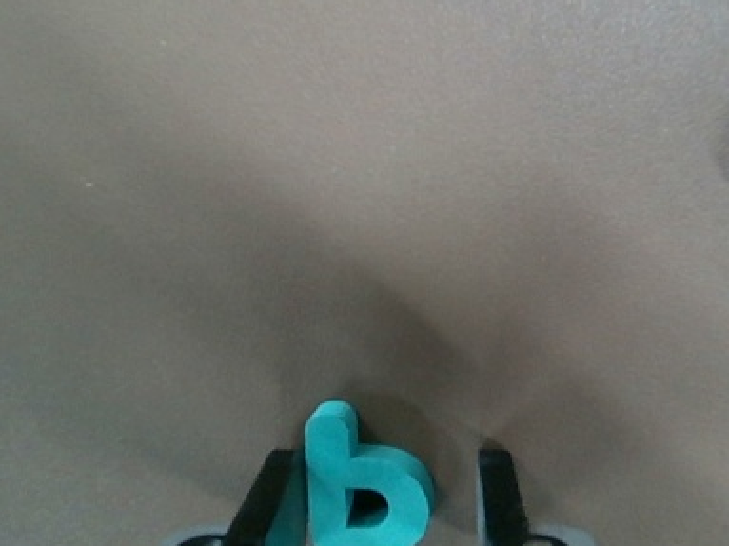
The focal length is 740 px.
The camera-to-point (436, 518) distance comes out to 16.1 centimetres.
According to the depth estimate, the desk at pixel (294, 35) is 14.2 centimetres from the camera.
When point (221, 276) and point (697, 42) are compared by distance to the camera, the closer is point (697, 42).
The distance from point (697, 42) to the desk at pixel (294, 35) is 7.7 centimetres.
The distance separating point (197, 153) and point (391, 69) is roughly 4.3 centimetres.
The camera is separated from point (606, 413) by 14.9 centimetres.
